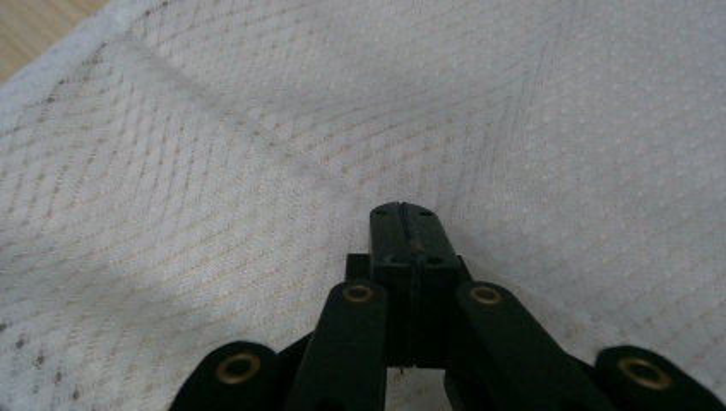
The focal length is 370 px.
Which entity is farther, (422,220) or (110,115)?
(110,115)

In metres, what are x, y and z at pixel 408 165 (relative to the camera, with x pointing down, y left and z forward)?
(-0.013, -0.015, 0.122)

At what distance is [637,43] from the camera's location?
0.455 ft

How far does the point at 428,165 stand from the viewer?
12.2 centimetres

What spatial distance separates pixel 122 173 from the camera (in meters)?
0.122

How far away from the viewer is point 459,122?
0.126 meters

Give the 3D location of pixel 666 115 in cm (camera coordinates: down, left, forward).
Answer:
(-3.1, -10.5, 12.7)

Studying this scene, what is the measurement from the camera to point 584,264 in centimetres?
11.1

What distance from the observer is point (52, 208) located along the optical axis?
11.8 cm

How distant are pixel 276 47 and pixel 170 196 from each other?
6.6 centimetres

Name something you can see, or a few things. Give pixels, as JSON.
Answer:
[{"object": "mesh", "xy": [213, 172]}]

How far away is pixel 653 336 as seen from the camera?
0.103 m

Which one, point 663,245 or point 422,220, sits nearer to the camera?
point 422,220

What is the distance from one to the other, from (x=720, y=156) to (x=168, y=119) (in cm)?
18.4

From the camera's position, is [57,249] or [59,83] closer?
[57,249]

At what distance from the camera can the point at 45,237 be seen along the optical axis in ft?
0.379

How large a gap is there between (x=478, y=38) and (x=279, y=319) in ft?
0.396

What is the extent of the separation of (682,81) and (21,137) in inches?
9.16
